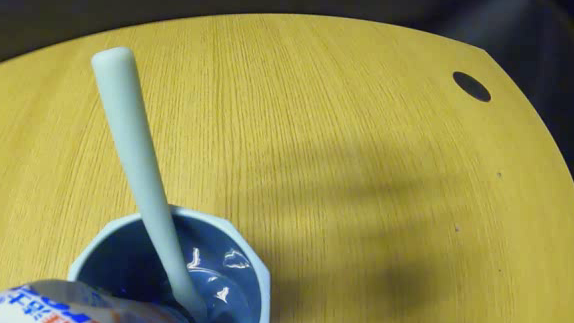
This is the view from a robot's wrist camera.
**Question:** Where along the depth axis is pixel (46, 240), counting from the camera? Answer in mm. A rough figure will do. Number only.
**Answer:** 183

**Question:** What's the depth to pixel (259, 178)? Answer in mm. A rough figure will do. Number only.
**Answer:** 234

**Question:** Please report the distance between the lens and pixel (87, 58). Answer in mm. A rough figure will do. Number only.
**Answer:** 333

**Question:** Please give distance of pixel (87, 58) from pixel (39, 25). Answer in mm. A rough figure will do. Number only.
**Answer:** 122

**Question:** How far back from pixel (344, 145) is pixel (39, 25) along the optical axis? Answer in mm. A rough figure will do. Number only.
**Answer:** 63

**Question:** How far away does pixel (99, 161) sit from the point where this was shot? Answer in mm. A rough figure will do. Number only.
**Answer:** 233

